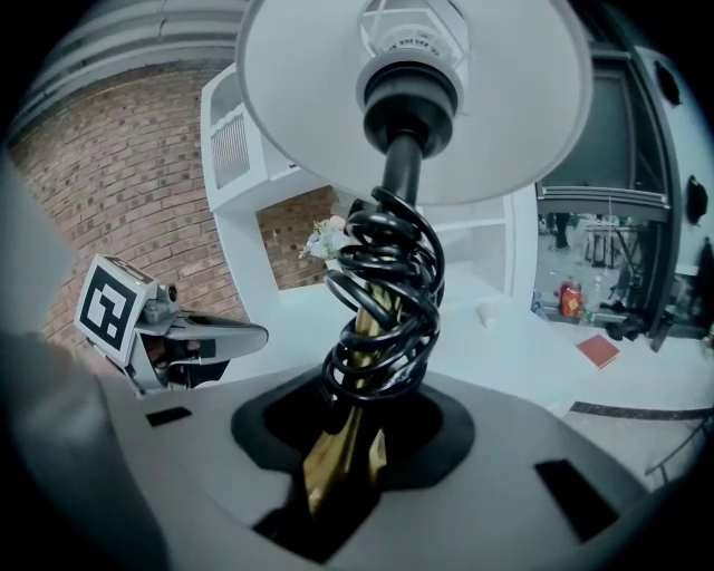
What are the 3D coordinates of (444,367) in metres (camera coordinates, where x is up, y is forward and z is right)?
(-0.173, 0.301, 0.178)

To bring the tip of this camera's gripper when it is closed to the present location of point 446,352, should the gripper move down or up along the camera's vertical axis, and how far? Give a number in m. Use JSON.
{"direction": "down", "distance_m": 0.103}

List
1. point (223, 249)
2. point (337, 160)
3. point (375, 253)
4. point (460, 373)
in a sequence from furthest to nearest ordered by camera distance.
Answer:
1. point (223, 249)
2. point (460, 373)
3. point (337, 160)
4. point (375, 253)

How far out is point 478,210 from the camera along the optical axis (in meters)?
0.509

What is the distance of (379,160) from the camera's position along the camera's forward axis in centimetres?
13.0

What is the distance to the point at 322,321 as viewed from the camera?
59.5cm

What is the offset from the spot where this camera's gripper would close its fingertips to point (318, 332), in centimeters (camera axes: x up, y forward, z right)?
(-11.0, 42.3, -12.0)

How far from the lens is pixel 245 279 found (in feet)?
2.091

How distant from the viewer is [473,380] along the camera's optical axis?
0.251 m

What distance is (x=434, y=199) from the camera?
13.9cm

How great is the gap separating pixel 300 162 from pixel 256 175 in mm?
460

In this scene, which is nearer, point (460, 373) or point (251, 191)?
point (460, 373)

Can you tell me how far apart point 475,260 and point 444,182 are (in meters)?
0.635

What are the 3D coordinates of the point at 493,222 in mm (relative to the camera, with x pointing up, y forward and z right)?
(175, 395, 394)

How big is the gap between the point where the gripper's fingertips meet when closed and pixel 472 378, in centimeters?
29.6

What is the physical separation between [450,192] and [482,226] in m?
0.540

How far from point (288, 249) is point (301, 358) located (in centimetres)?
73.0

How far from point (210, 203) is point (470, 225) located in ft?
2.909

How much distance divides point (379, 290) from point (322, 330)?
501 mm

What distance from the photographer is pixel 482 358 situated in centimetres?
28.7

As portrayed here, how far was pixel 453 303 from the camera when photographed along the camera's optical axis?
0.490 metres

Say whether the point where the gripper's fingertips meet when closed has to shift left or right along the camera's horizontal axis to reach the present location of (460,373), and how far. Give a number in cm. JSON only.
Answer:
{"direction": "right", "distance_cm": 20.7}

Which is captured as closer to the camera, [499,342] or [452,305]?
[499,342]

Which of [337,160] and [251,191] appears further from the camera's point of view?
[251,191]

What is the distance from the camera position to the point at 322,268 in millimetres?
1148

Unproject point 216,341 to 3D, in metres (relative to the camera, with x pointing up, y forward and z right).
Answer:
(-0.055, 0.126, -0.131)

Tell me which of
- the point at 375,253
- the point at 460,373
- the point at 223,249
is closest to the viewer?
the point at 375,253
